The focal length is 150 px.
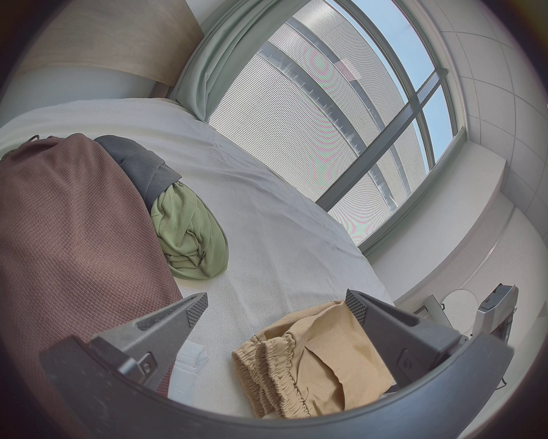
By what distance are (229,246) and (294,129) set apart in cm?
111.3

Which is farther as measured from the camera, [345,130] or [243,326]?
[345,130]

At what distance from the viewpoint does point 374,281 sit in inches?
31.31

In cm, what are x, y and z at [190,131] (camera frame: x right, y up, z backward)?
(-33.0, 35.2, -48.1)

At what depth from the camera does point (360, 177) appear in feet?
4.298

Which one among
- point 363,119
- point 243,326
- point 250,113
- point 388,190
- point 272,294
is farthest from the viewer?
point 388,190

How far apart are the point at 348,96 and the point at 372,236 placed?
1.669 metres

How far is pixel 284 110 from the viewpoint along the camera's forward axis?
3.037 feet

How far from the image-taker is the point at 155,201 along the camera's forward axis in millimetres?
143

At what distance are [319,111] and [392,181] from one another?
1.195 m

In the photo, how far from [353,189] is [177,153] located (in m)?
1.523

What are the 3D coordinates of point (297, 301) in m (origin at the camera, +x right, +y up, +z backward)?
(0.042, -0.146, -0.245)

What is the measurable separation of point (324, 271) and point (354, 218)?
146.0 centimetres

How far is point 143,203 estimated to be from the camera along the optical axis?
0.128 m

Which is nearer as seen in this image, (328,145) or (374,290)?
(374,290)

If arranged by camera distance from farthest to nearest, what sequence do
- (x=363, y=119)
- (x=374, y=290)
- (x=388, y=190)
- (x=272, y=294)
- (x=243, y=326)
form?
1. (x=388, y=190)
2. (x=363, y=119)
3. (x=374, y=290)
4. (x=272, y=294)
5. (x=243, y=326)

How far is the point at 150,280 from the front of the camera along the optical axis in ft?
0.333

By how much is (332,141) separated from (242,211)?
3.972 ft

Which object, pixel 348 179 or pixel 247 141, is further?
pixel 348 179

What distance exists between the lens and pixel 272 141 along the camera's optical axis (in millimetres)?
1058

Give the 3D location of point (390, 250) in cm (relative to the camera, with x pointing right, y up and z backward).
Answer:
(155.0, -41.0, -164.1)

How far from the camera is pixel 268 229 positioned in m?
0.365

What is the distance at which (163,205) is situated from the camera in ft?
0.487
